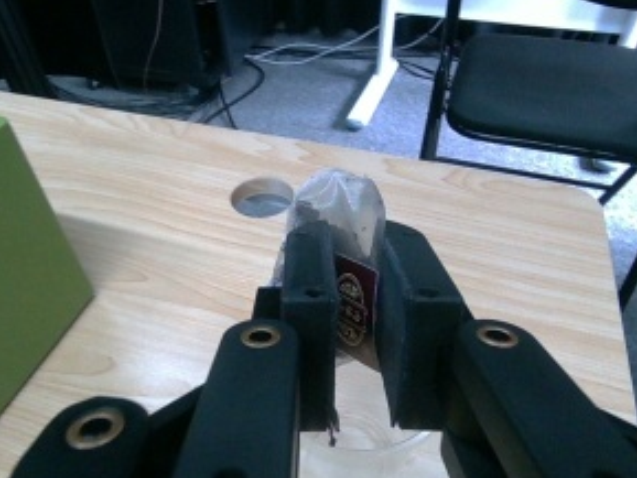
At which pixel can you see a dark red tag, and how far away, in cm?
(355,302), 9.5 cm

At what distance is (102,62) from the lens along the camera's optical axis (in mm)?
1461

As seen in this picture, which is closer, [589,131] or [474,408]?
[474,408]

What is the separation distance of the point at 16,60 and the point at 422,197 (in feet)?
4.698

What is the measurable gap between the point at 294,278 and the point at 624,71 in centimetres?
102.6

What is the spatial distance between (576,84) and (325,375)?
0.940 m

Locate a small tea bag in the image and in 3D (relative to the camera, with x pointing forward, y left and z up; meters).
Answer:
(340, 205), at (0.100, -0.004, 0.007)

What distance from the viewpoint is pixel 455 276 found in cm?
31.3

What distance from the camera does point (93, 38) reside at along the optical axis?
140.6 cm

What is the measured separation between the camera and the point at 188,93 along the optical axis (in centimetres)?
170.3

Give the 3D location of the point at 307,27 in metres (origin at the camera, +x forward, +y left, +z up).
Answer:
(2.082, 0.049, 0.920)

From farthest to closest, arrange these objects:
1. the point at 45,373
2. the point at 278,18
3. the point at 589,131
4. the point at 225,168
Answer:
1. the point at 278,18
2. the point at 589,131
3. the point at 225,168
4. the point at 45,373

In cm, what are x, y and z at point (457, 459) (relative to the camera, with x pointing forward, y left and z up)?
(7.1, -2.1, -3.3)

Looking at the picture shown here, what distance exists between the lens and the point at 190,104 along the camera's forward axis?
1.656 metres

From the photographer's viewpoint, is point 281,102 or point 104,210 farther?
point 281,102

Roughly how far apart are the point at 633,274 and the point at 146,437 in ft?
3.315

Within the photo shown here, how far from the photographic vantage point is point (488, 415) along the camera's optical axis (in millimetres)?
61

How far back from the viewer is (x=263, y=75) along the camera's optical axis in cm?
186.0

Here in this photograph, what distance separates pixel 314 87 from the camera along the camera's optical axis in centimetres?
178.3
